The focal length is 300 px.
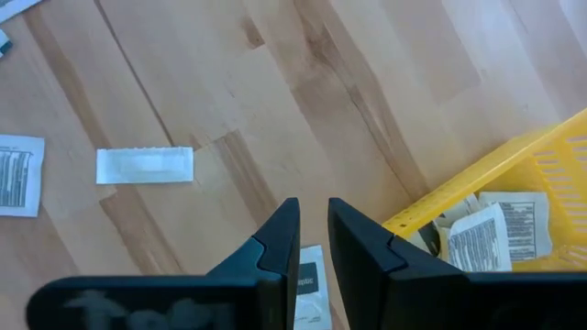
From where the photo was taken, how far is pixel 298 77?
0.206 m

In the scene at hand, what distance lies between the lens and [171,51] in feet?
0.648

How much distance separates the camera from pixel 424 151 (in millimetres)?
214

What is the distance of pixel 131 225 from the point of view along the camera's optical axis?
191 millimetres

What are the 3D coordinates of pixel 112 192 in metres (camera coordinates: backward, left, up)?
(-0.191, 0.116, -0.019)

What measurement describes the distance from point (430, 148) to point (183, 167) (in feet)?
0.564

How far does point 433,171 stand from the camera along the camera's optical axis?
21.4 cm

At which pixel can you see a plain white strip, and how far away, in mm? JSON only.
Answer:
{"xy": [146, 165], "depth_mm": 194}

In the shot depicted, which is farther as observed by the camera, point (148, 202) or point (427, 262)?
point (148, 202)

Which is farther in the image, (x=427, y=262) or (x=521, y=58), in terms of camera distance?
(x=521, y=58)

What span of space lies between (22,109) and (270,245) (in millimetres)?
209

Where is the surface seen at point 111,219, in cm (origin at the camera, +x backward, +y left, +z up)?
(-19.0, 11.6, -3.6)

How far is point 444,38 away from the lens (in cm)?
21.8

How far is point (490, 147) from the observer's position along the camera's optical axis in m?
0.219

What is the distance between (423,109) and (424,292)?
19.1 cm

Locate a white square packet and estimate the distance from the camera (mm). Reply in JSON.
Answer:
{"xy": [312, 289], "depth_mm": 201}

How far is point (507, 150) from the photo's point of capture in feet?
0.605

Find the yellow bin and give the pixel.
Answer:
[514, 175]

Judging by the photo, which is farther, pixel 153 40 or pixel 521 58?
pixel 521 58

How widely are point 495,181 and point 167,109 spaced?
0.236m
